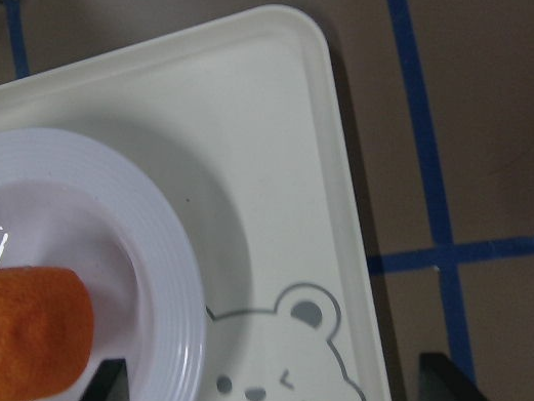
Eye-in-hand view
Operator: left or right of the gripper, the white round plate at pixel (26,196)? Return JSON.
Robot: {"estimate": "left"}
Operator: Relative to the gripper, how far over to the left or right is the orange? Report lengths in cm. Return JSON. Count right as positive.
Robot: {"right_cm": -11.2}
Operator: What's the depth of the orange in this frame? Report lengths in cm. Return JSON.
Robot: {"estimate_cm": 22.1}
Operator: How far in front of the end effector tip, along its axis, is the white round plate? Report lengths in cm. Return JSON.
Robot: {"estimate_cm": 12.9}
